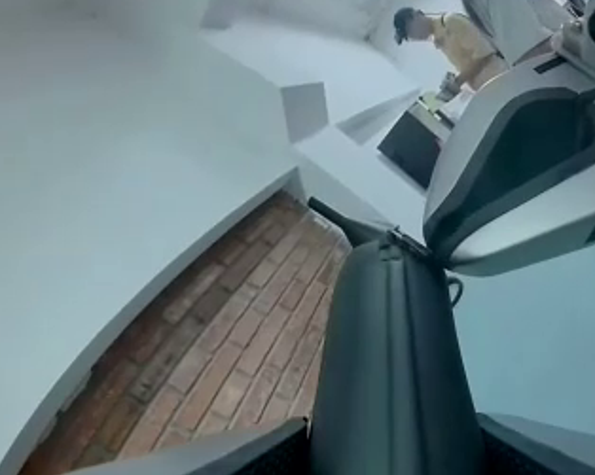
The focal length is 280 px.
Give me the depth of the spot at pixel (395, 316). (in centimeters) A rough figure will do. 10
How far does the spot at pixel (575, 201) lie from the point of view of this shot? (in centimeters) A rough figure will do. 6
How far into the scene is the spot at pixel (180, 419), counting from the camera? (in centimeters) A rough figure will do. 58
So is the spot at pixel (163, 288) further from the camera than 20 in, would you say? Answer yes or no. Yes.
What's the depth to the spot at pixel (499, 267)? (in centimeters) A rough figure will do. 9
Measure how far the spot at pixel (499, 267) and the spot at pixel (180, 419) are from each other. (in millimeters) 717
